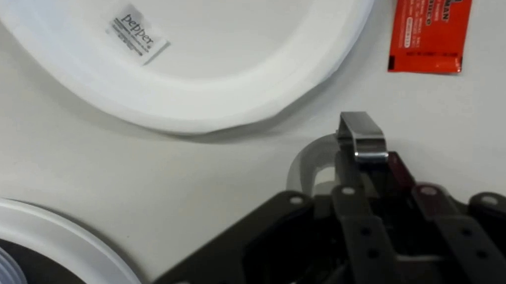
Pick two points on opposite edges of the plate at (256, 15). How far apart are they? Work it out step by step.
Real size ≈ 19.4 cm
Edges: (21, 43), (353, 43)
Size in pixels = 353 − 21 = 332 px
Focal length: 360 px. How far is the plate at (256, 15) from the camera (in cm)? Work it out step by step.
Distance = focal length × real size ÷ size in pixels = 360 × 19.4 ÷ 332 = 21.0 cm
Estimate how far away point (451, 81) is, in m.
0.246
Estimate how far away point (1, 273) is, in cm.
24.9
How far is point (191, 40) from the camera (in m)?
0.231
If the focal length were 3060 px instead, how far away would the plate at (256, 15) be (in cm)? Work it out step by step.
Distance = focal length × real size ÷ size in pixels = 3060 × 19.4 ÷ 332 = 178.8 cm
